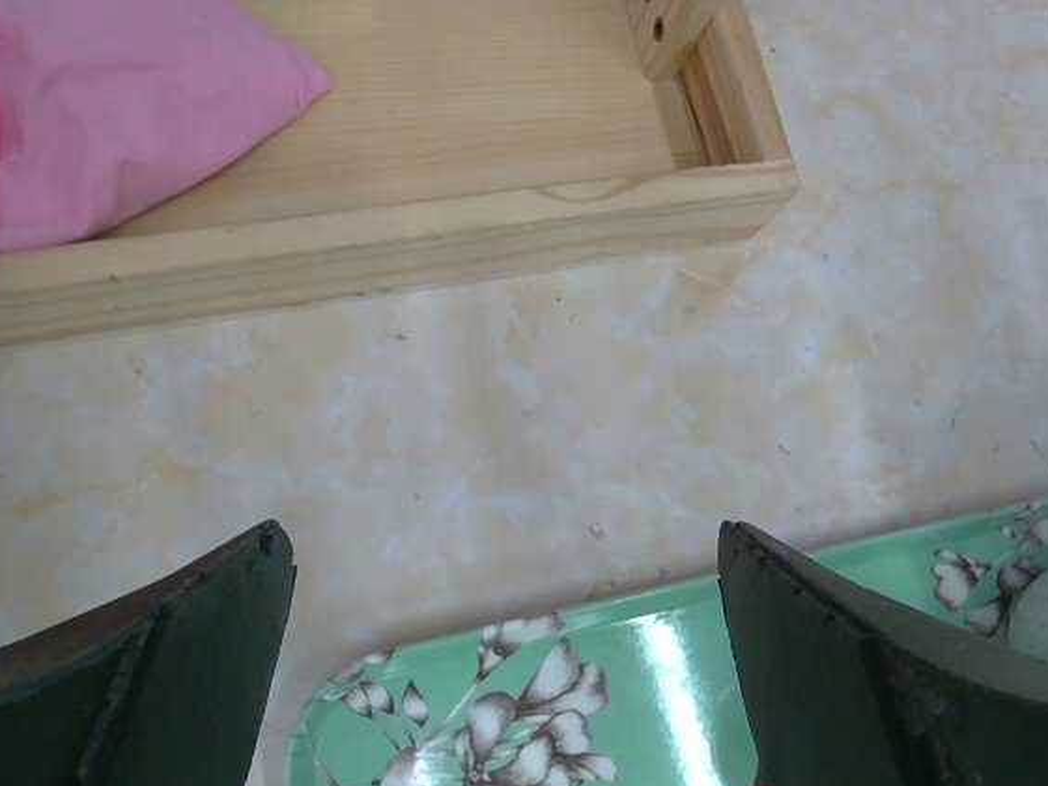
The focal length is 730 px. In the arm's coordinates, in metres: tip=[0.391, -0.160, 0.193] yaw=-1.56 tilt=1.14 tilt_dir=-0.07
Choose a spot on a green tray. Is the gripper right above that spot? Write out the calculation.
Green tray: pixel (568, 751)
Spot straight below the gripper: (444, 598)
Error right in the picture ≈ 0.054 m
Error up in the picture ≈ -0.064 m
Picture right, in the arm's axes = (cos(yaw), sin(yaw)) = (cos(-1.56), sin(-1.56)) = (0.011, -1.000)
Picture up, in the arm's axes = (-sin(yaw), cos(yaw)) = (1.000, 0.011)
Move = error right * picture right + error up * picture up = 0.054 * (0.011, -1.000) + (-0.064) * (1.000, 0.011) = (-0.063, -0.055) m
New position = tip + move = (0.391, -0.160) + (-0.063, -0.055) = (0.328, -0.215) m
Length of the move = sqrt((-0.063)^2 + (-0.055)^2) = 0.084 m
Lined up (within 0.02 m)? 0.084 >= 0.02, so no
